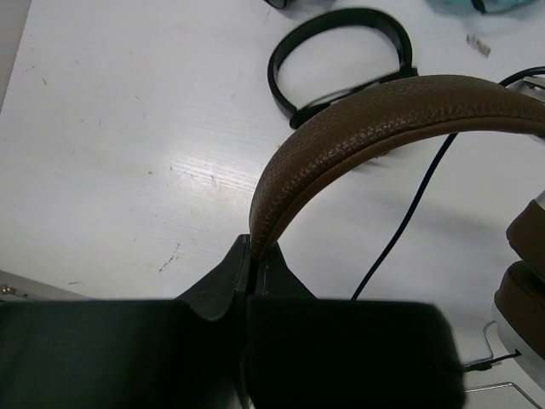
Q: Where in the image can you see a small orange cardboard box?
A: can't see any small orange cardboard box
Q: Tell me how far into the scene the spot at pixel (378, 216) sits, measured from the camera. A rough figure will do.
A: 14 inches
Q: Can you tell me whether the spot at pixel (384, 90) or the spot at pixel (384, 174) is closer to the camera?
A: the spot at pixel (384, 90)
Q: Say whether the brown headband at (383, 115) is located less than 7.8 inches from the camera that shot this.
A: yes
